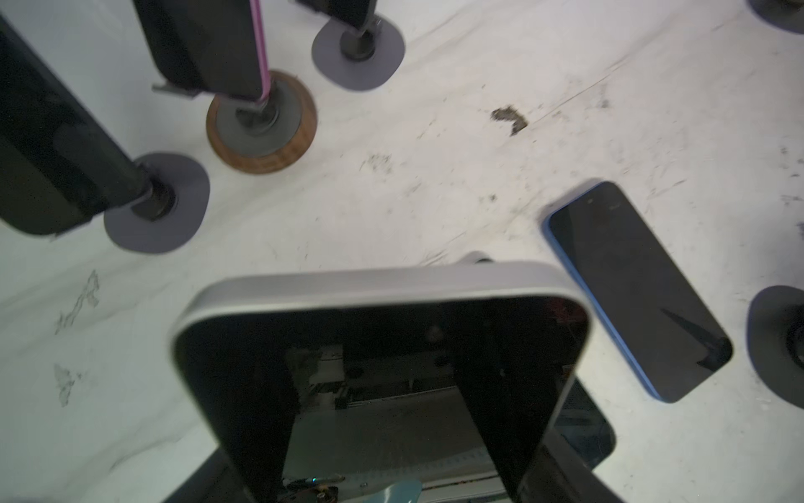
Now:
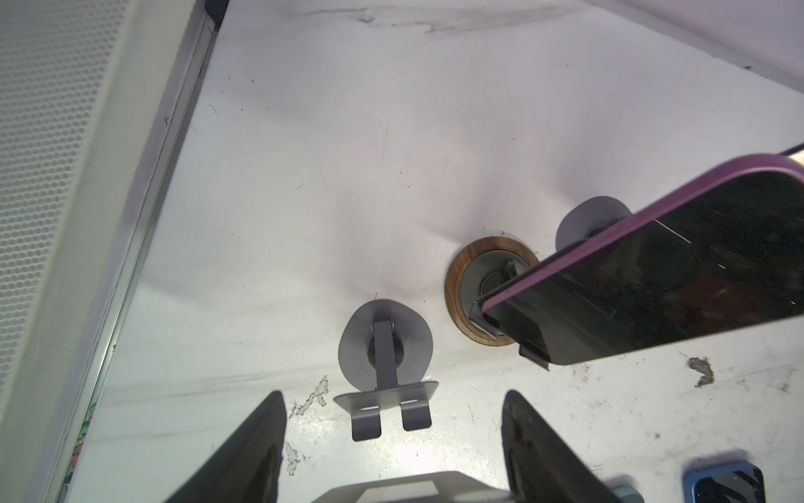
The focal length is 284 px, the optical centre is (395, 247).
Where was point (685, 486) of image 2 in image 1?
[548, 238]
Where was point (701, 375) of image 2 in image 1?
[512, 123]
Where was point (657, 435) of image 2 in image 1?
[492, 197]
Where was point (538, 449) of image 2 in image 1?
on the gripper
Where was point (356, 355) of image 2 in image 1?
[124, 235]
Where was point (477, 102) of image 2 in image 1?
out of view
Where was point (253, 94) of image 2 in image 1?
out of view
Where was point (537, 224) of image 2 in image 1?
[289, 53]
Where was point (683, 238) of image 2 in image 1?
out of view
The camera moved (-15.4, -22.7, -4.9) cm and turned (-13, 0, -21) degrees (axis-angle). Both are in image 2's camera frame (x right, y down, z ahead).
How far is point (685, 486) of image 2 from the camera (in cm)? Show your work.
Same point in image 1: (548, 238)
Lens distortion: small, but non-square pixels can throw off triangulation
Depth: about 27.0 cm
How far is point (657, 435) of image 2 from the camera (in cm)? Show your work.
Same point in image 1: (492, 197)
Lens distortion: small, but non-square pixels can throw off triangulation
Depth: about 27.2 cm
